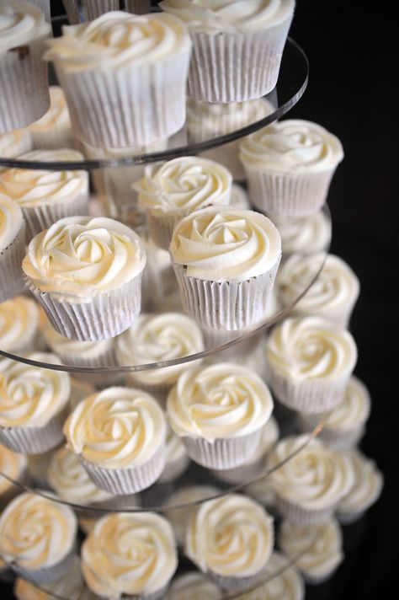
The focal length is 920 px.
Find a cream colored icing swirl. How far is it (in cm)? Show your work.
Location: (119, 41)
Edges: (48, 50), (186, 33)
Size in the image = √((186 - 48)² + (50 - 33)²) = 139 px
True size ≈ 7.3 cm
Distance from the camera = focal length × true size / size in the image = 920 × 7.3 / 139 = 48.3 cm
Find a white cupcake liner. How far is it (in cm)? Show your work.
Location: (126, 101)
Edges: (69, 111), (183, 93)
Size in the image = √((183 - 69)² + (111 - 93)²) = 115 px
True size ≈ 6.2 cm
Distance from the camera = focal length × true size / size in the image = 920 × 6.2 / 115 = 49.6 cm
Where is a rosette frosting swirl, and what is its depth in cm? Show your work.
Location: (84, 257)
Edges: (23, 265), (143, 249)
Size in the image = √((143 - 23)² + (265 - 249)²) = 121 px
True size ≈ 7.2 cm
Distance from the camera = focal length × true size / size in the image = 920 × 7.2 / 121 = 54.7 cm
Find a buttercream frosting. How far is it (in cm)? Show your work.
Location: (226, 243)
Edges: (171, 243), (280, 245)
Size in the image = √((280 - 171)² + (245 - 243)²) = 109 px
True size ≈ 6.6 cm
Distance from the camera = focal length × true size / size in the image = 920 × 6.6 / 109 = 55.7 cm
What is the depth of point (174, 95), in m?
0.50
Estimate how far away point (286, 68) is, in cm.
58.1
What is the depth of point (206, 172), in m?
0.65
